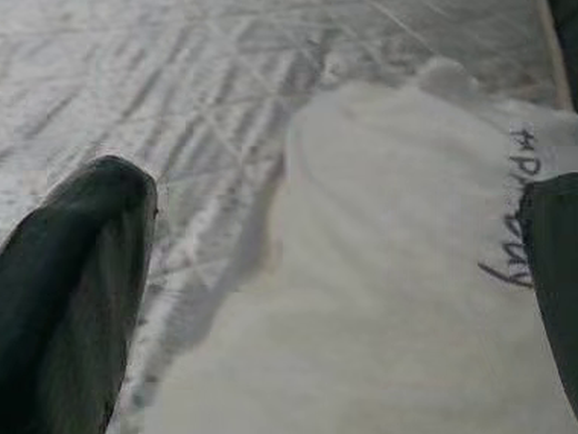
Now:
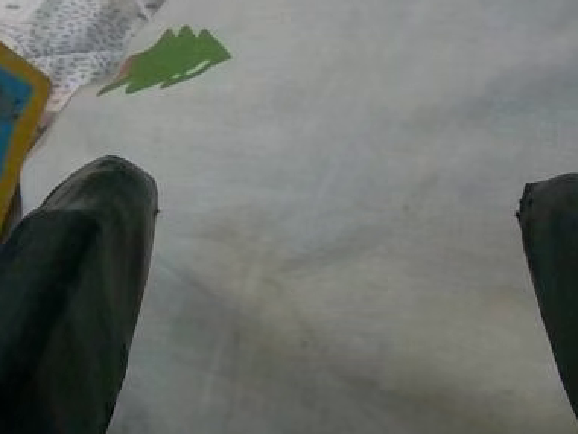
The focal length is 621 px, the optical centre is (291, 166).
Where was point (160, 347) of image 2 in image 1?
out of view
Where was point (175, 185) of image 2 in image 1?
out of view
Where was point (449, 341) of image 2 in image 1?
out of view
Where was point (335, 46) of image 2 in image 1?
out of view
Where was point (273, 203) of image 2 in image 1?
out of view
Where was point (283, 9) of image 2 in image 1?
out of view
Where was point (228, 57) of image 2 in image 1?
out of view
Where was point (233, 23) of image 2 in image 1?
out of view
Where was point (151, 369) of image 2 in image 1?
out of view
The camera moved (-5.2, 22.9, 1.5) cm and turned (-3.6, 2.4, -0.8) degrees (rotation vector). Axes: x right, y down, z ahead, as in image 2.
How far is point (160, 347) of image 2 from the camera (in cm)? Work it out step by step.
Same point in image 1: out of view, so can't triangulate
Depth by eye: about 16.5 cm
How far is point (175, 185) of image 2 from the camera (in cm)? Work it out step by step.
Same point in image 1: out of view, so can't triangulate
Depth by eye: about 17.0 cm
